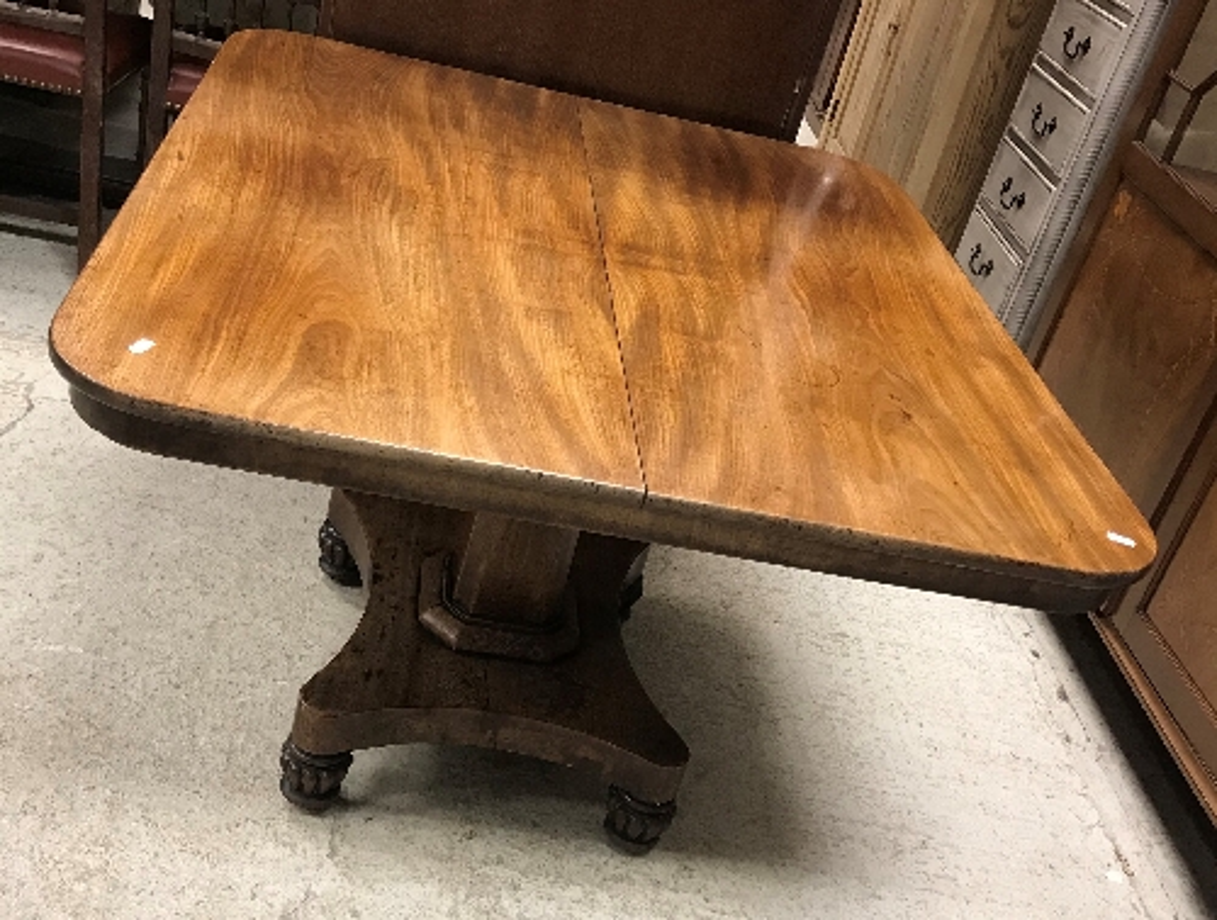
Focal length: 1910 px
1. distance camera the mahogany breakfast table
6.7 feet, roughly.
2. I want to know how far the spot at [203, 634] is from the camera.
Approximately 9.3 feet.
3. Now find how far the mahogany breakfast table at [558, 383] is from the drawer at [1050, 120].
~7.0 feet
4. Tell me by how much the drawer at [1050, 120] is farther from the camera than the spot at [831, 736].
The drawer at [1050, 120] is 2.8 feet farther back.
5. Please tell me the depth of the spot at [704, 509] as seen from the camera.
It's 6.3 feet away.
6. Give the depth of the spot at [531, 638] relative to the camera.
About 8.9 feet from the camera.
